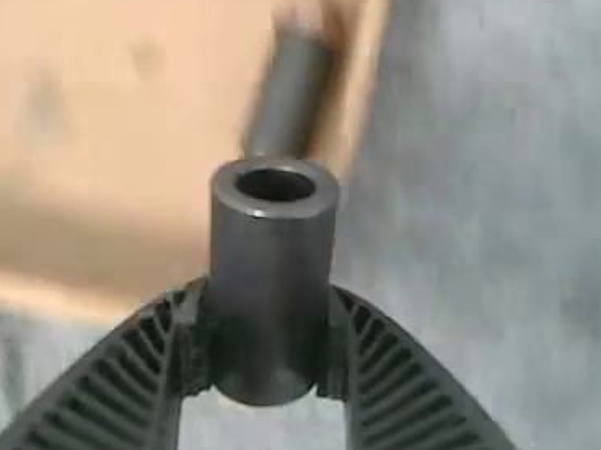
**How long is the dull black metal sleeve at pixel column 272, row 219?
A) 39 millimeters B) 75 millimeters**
A) 39 millimeters

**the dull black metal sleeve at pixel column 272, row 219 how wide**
19 millimeters

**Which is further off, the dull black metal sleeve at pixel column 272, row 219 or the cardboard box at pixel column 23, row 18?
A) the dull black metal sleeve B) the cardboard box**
B) the cardboard box

